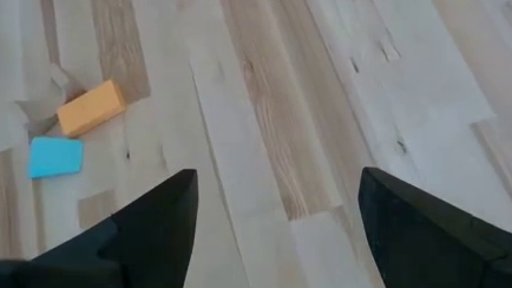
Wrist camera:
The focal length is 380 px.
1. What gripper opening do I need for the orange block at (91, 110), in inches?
1.3 inches.
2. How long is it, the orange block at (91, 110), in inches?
2.5 inches.
